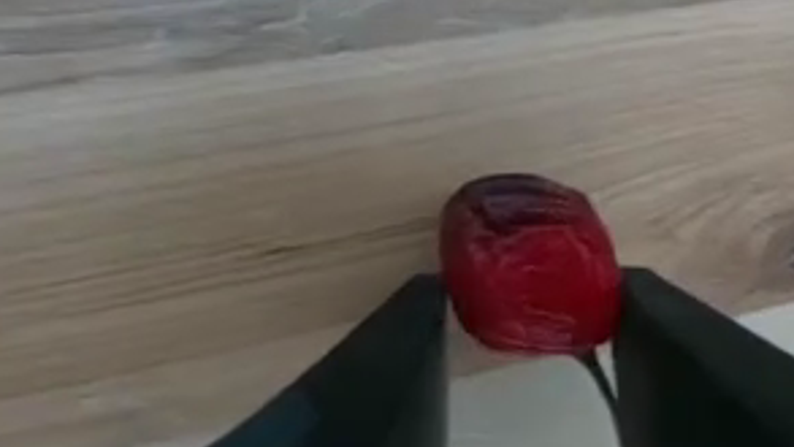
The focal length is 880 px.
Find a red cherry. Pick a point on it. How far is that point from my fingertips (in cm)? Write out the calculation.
Where the fingertips would meet: at (526, 311), depth ~ 11.0 cm
Red cherry: at (529, 258), depth ~ 9.6 cm
Forward = object depth - fingertip depth = 9.6 - 11.0 = -1.4 cm
Right of the fingertips ~ -0.1 cm
Down from the fingertips ~ -0.8 cm
Straight-line distance = sqrt(forward**2 + right**2 + down**2) = sqrt((-1.4)**2 + (-0.1)**2 + (-0.8)**2) = 1.6 cm
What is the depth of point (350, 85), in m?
0.11
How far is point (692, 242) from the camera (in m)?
0.12
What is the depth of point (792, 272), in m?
0.12
